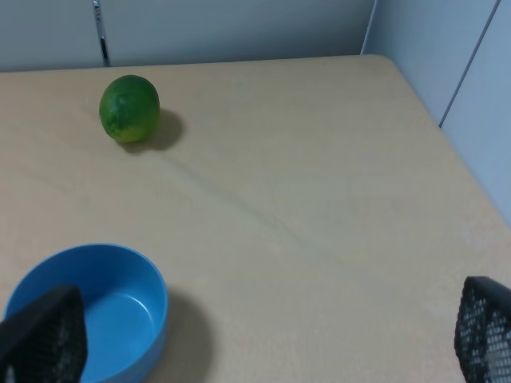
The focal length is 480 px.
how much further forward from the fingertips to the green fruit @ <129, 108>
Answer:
41.0 cm
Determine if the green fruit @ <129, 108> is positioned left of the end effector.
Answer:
Yep
